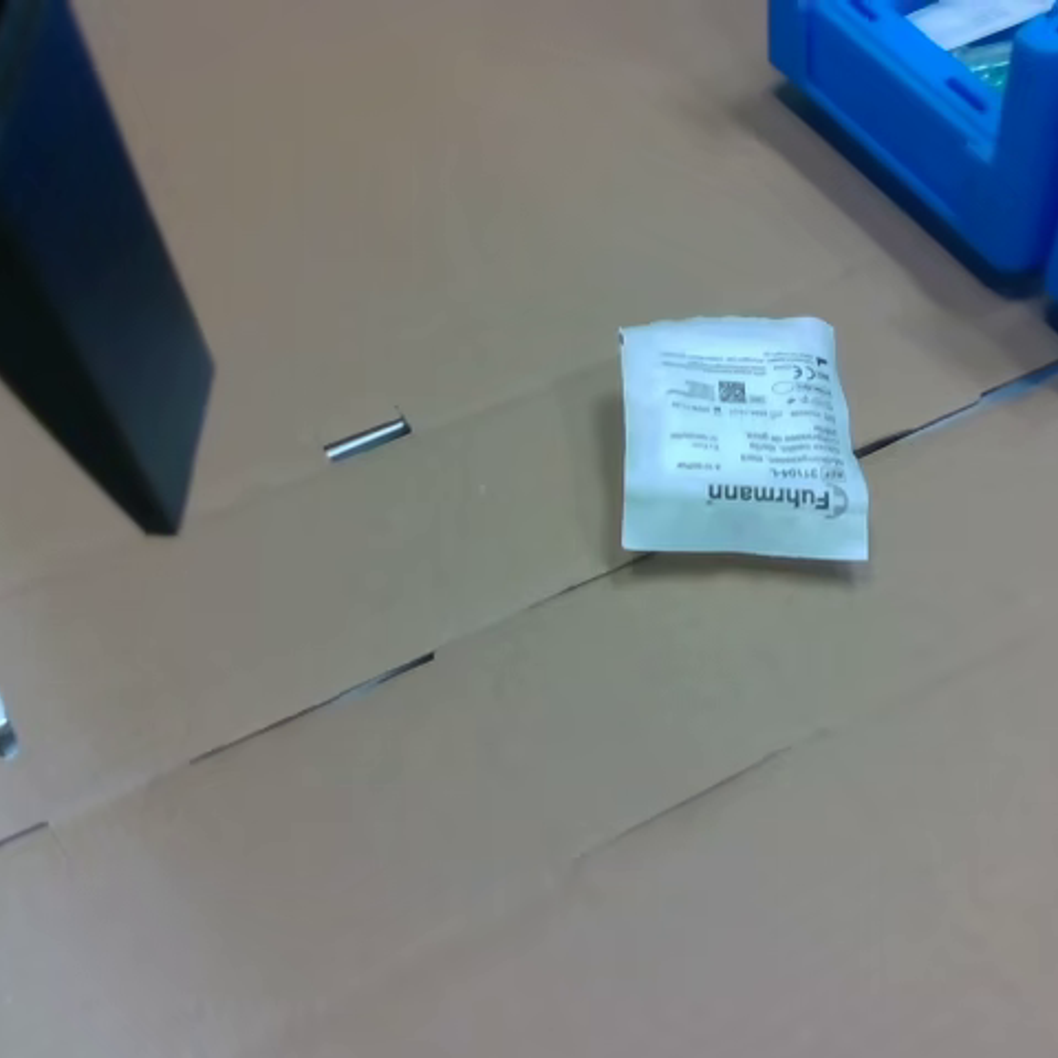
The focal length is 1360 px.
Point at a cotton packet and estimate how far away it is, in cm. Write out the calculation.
Location: (739, 439)
Opposite edges: (624, 440), (851, 440)
Span in pixels = 851 − 624 = 227 px
Real span ≈ 6.9 cm
Depth = focal length × real span ÷ span in pixels = 1360 × 6.9 ÷ 227 = 41.3 cm
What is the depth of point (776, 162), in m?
0.535
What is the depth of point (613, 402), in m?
0.444
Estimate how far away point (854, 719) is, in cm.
37.3
